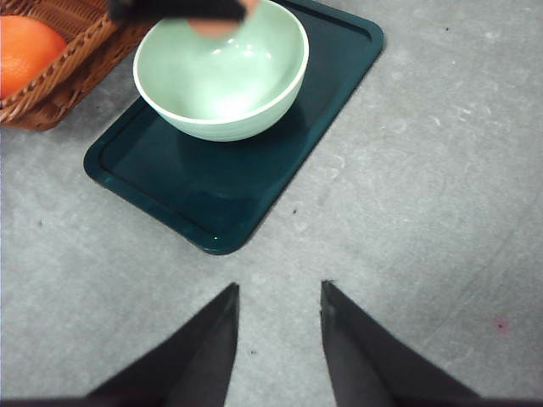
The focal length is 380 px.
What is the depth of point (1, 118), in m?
0.277
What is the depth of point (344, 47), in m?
0.366
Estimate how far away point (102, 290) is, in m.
0.282
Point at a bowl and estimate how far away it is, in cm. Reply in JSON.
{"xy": [222, 71], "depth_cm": 34.3}
